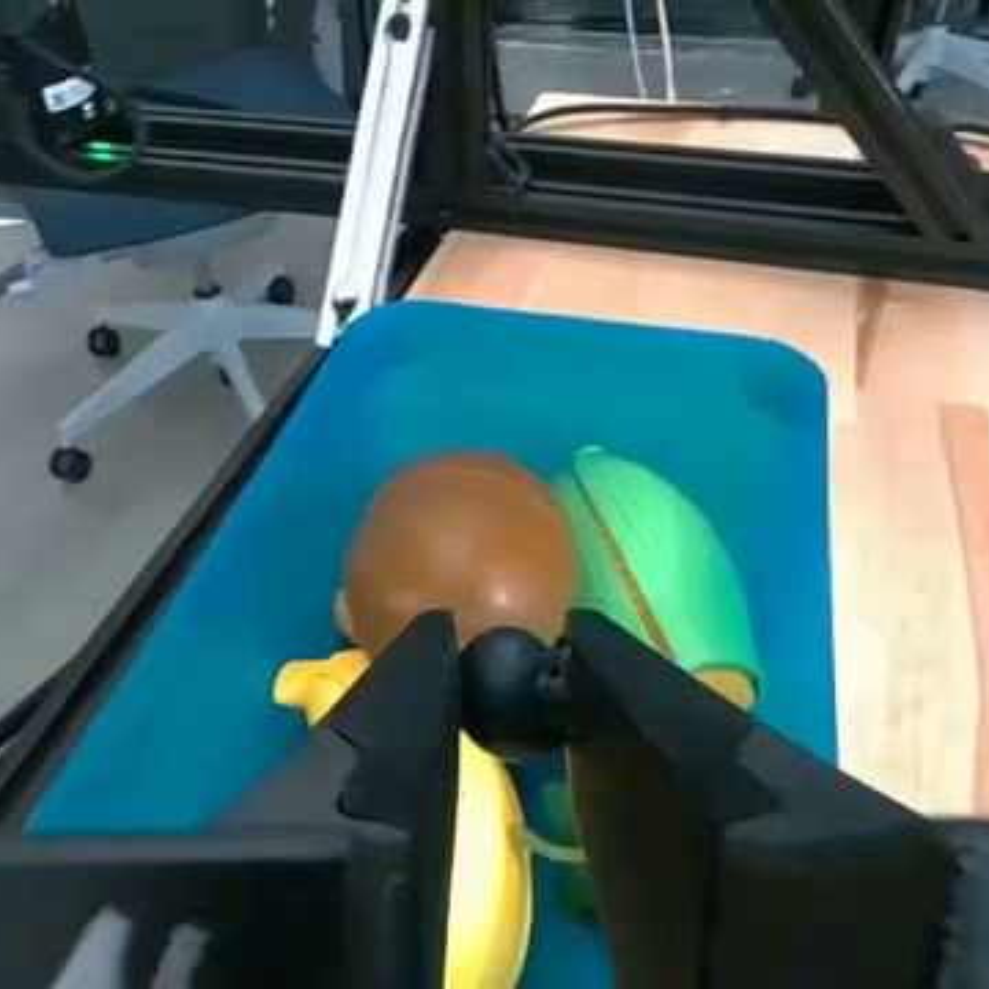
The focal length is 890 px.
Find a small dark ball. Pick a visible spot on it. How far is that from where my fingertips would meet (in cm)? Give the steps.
Where the fingertips would meet: at (520, 646), depth ≈ 10.9 cm
Small dark ball: at (512, 718), depth ≈ 10.2 cm
Forward = object depth - fingertip depth = 10.2 - 10.9 = -0.7 cm
Right of the fingertips ≈ -0.2 cm
Down from the fingertips ≈ 0.7 cm
Distance = √(forward² + right² + down²) = √((-0.7)² + (-0.2)² + 0.7²) = 1.0 cm
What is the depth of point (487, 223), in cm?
42.6
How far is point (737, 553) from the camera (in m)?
0.23
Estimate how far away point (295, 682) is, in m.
0.21
